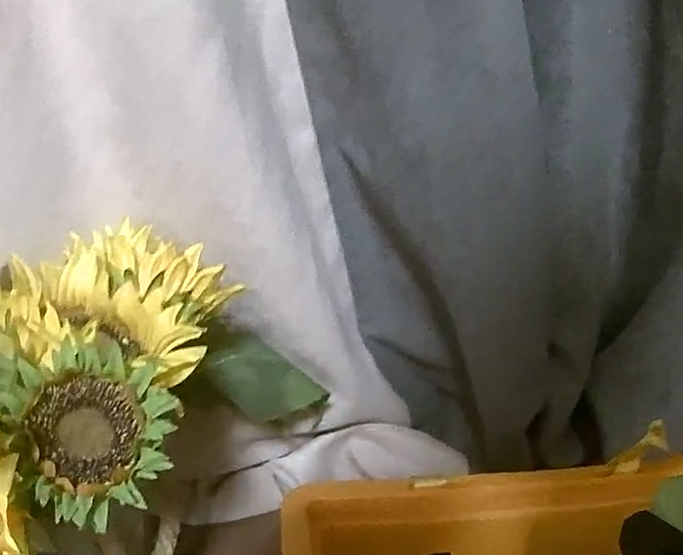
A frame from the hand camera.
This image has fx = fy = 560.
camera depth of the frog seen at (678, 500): 14.2 cm
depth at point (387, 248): 43.0 cm
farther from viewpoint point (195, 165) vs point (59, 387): point (195, 165)
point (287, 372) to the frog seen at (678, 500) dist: 26.4 cm
